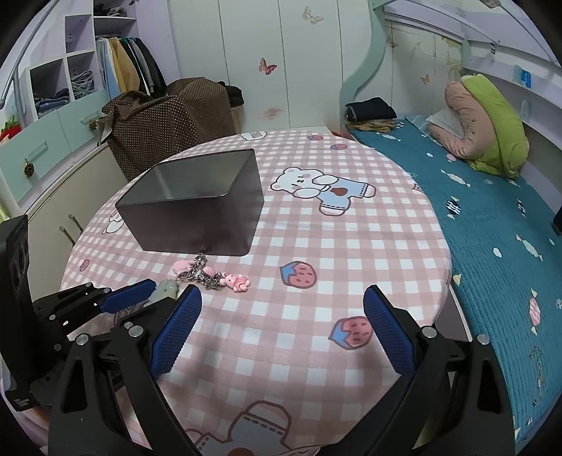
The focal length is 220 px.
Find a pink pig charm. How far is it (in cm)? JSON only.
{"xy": [239, 282], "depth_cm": 17.5}
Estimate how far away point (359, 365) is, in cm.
11.4
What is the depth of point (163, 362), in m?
0.061
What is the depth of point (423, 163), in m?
0.865
